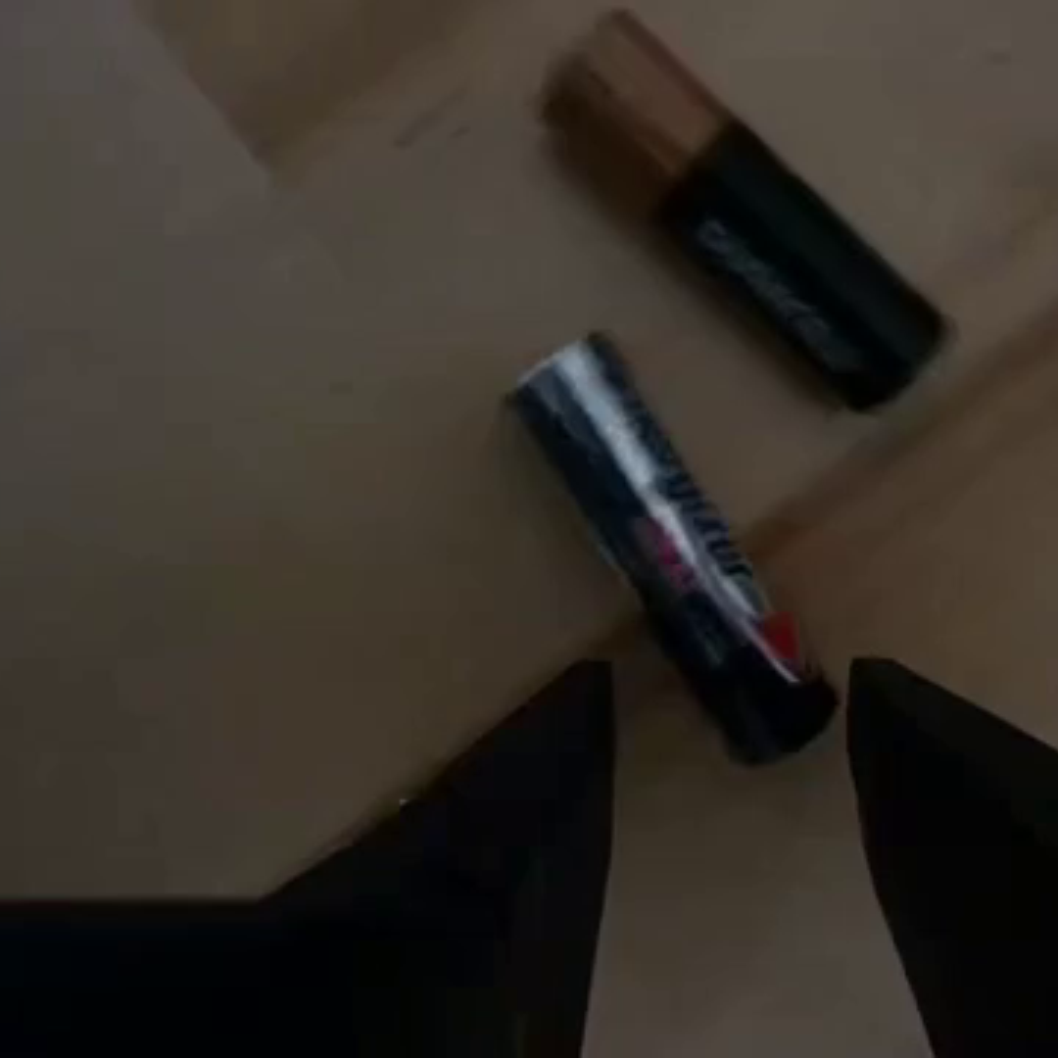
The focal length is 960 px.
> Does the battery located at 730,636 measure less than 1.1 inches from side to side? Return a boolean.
true
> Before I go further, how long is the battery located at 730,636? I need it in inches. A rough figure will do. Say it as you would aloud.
two inches
